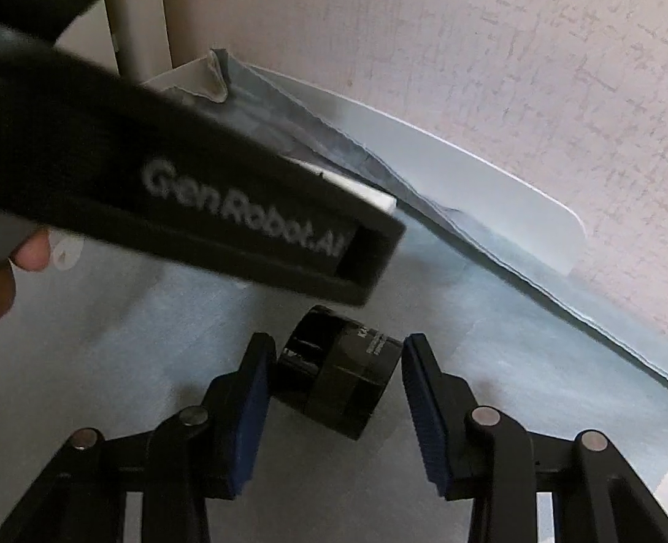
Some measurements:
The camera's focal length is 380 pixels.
[request] Could you estimate how far the point at [605, 473] is from the camera?
1) 8.2 cm 2) 5.5 cm 3) 12.2 cm 4) 18.2 cm
[reply] 2
[request] Along the viewing direction, how far away is the small black jar at [335, 382]?
1) 7.1 cm 2) 15.3 cm 3) 10.4 cm 4) 4.8 cm
[reply] 3
[request] How far from the camera would you say the point at [257, 100] is?
1) 66.6 cm 2) 22.9 cm 3) 39.1 cm 4) 13.5 cm
[reply] 2
[request] In this image, which is closer: the point at [571, 405] or the point at [328, 345]?
1) the point at [328, 345] 2) the point at [571, 405]
[reply] 1
[request] What is the depth value of the point at [197, 375]?
1) 14.2 cm 2) 22.3 cm
[reply] 1
[request] From this vantage point, how far off is the point at [146, 315]?
1) 8.3 cm 2) 4.5 cm 3) 15.5 cm 4) 28.9 cm
[reply] 3
[request] How far does the camera sit from the point at [411, 169]?
1) 18.9 cm 2) 41.0 cm
[reply] 1
